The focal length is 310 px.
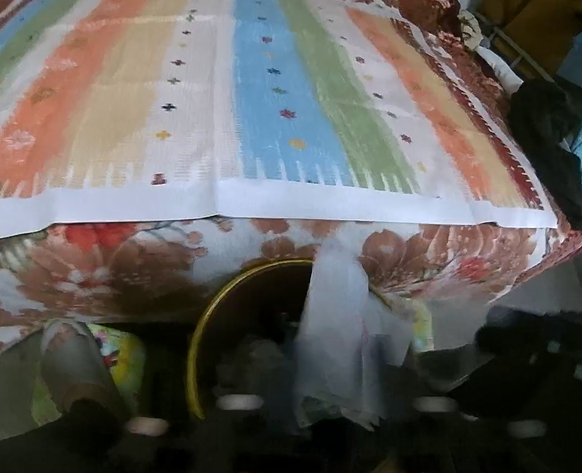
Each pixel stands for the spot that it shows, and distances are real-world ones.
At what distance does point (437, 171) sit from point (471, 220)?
0.297ft

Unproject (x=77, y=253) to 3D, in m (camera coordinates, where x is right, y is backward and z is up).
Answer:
(-0.195, -0.234, -0.009)

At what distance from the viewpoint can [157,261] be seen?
270 millimetres

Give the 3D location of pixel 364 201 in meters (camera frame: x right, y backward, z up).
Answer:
(0.080, -0.333, 0.039)

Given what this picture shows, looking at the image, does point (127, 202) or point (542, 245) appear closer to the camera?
point (127, 202)

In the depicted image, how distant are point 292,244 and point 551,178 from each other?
674 mm

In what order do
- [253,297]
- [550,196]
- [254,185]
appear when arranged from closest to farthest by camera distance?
[254,185] < [253,297] < [550,196]

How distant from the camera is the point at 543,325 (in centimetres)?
15.3

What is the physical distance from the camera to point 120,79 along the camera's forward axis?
12.81 inches

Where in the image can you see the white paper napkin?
[342,341]

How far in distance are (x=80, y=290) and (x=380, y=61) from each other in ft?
2.231

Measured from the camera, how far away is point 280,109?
368mm

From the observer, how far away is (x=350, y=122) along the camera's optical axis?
0.406m

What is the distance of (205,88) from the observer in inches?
13.90

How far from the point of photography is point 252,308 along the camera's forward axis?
15.31 inches

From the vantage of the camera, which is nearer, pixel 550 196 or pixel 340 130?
pixel 340 130

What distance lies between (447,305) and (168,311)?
1.009 metres

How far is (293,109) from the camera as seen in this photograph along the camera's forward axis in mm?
377
